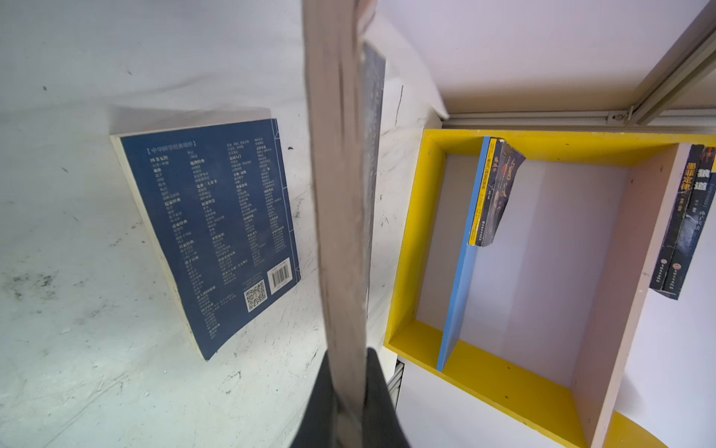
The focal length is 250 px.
In camera-relative terms, what left/right, up/down and forward/back movement carries the book located at (205, 176) to the position of the QR code located at (254, 294)?
Answer: right 2 centimetres, then down 11 centimetres, then forward 6 centimetres
Compared to the barcode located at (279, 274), which way vertically is the book in the image, down or up?
Answer: up
Compared with 6 centimetres, is the book narrower? (Y/N)
Answer: N
